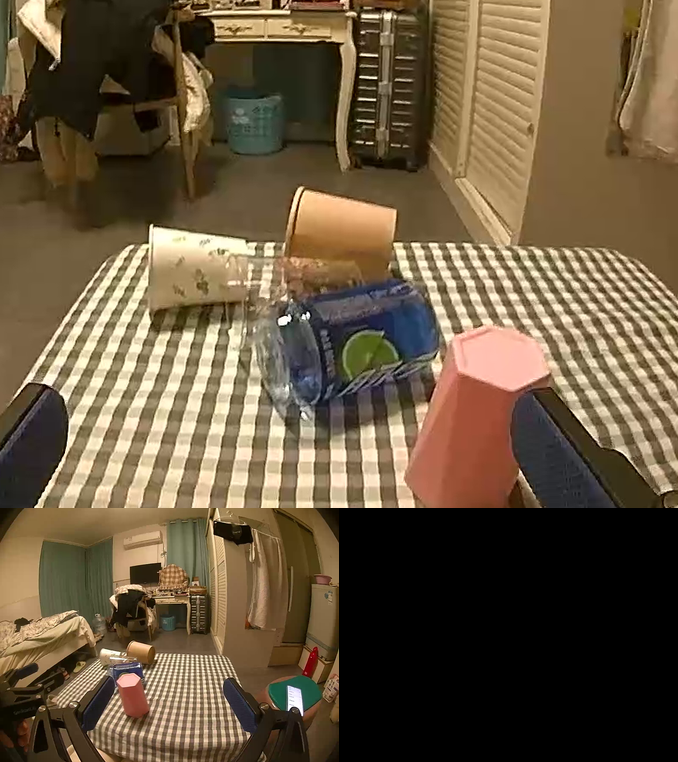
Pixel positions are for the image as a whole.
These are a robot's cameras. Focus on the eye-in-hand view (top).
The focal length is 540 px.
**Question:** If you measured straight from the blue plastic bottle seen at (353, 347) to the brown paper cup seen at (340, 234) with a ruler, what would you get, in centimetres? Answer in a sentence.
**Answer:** The brown paper cup seen at (340, 234) lies at a distance from the blue plastic bottle seen at (353, 347) of about 13.7 cm.

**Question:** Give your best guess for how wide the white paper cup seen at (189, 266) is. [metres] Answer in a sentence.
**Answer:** In reality, the white paper cup seen at (189, 266) is 0.059 m wide.

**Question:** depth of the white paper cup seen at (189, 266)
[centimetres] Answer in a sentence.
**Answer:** The range from the camera to the white paper cup seen at (189, 266) is 42.4 cm.

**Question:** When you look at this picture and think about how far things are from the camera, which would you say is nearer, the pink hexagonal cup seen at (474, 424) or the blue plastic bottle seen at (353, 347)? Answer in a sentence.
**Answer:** Of the pink hexagonal cup seen at (474, 424) and the blue plastic bottle seen at (353, 347), nearest the camera position is the pink hexagonal cup.

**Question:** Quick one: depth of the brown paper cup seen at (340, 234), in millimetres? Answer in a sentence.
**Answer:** The distance between the lens and the brown paper cup seen at (340, 234) is 442 mm.

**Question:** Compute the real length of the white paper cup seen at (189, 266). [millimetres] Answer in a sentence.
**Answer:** The real-world length of the white paper cup seen at (189, 266) comes to approximately 84 mm.

